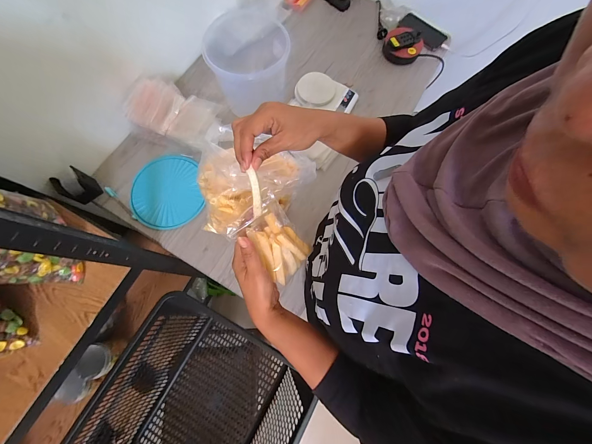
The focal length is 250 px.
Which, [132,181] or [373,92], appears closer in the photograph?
[132,181]

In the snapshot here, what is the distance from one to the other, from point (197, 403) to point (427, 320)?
912mm

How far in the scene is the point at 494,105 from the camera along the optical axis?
8.00 inches

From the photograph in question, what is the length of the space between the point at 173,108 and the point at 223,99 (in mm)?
168

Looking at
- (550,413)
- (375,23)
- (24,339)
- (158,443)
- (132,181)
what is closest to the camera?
(550,413)

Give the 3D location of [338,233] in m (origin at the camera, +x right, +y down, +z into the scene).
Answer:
(0.051, 0.013, 0.302)

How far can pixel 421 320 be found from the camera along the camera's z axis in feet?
0.640

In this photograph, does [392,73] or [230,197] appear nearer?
[230,197]

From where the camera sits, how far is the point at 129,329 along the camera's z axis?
0.835 metres

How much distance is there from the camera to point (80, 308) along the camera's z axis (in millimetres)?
527

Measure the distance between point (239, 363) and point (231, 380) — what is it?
0.192 feet

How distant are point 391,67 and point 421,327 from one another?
0.922m

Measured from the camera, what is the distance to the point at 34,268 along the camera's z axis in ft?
1.534

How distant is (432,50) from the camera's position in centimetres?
85.3

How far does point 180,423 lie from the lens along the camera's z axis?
0.798 meters

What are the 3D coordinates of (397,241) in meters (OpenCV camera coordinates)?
(0.092, 0.018, 0.227)

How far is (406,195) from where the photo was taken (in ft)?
0.763

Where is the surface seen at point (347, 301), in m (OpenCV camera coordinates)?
(0.052, 0.080, 0.254)

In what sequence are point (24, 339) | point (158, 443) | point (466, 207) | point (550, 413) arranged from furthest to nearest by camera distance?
point (158, 443) → point (24, 339) → point (466, 207) → point (550, 413)

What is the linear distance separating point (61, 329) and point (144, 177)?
0.392 meters

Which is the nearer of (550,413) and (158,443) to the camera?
(550,413)

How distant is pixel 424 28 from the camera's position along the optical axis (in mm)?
846

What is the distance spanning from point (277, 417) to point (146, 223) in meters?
0.639
